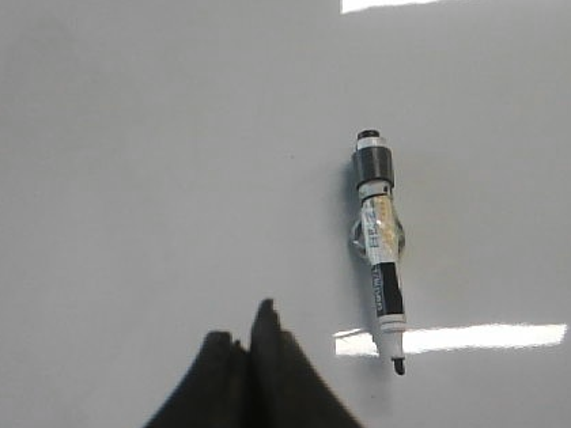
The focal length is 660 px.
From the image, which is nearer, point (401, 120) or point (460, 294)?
point (460, 294)

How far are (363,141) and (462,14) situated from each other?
117 mm

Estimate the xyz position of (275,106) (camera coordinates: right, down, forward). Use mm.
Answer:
(-7, -67, 420)

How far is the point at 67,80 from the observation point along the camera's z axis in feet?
1.398

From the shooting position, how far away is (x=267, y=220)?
0.400 meters

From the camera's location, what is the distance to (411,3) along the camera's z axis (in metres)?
0.437

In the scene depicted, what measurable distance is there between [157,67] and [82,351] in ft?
0.603

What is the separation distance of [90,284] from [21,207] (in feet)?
0.220

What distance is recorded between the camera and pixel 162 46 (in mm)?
431

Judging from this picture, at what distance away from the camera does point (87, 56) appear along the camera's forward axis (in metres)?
0.430

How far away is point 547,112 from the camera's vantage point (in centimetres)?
41.5

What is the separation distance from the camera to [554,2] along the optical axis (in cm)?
43.5

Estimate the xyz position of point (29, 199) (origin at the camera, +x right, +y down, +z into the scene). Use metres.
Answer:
(-0.158, -0.009, 0.406)

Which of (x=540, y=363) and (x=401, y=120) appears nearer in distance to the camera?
(x=540, y=363)

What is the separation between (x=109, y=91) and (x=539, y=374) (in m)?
0.306

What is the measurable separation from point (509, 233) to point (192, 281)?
0.187m

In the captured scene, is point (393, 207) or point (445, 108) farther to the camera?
point (445, 108)

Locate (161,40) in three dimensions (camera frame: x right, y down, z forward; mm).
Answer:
(-81, -113, 433)

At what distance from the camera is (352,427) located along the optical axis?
88mm

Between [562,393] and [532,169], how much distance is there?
0.129 meters

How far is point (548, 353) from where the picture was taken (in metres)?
0.377
